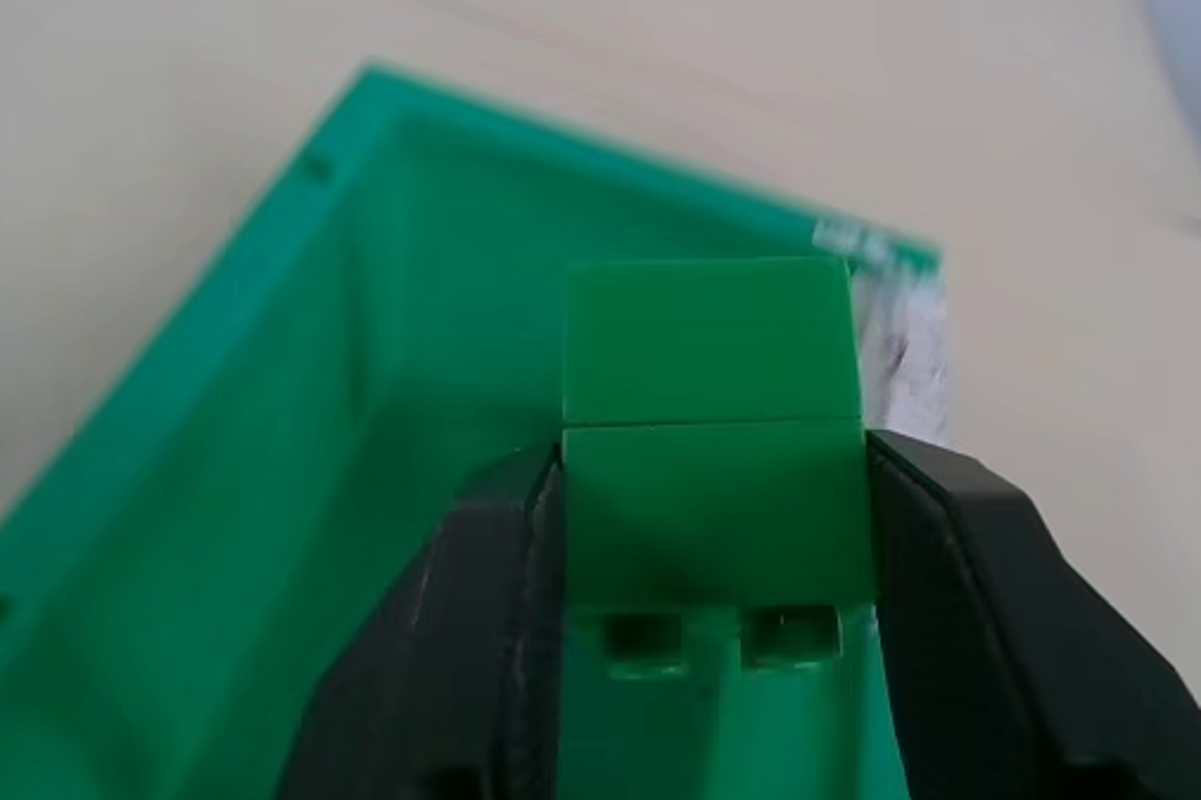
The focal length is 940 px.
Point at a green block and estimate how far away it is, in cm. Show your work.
Pixel: (746, 338)
Opposite edges: (566, 345), (853, 337)
Span in the image = √((853 − 566)² + (345 − 337)²) = 287 px
Physical span ≈ 3.0 cm
Depth = focal length × physical span ÷ span in the image = 940 × 3.0 ÷ 287 = 9.8 cm
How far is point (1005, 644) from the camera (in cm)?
6.2
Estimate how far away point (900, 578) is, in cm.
8.4
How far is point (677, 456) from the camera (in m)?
0.095
